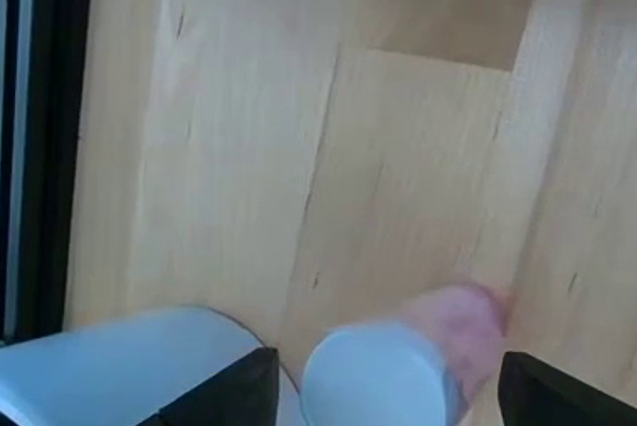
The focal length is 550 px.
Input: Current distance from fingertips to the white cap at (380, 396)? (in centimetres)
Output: 1.7 centimetres away.
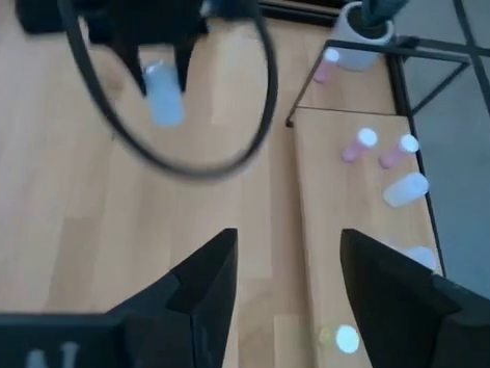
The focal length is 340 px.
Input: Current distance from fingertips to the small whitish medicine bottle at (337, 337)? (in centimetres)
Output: 28.7 centimetres away.
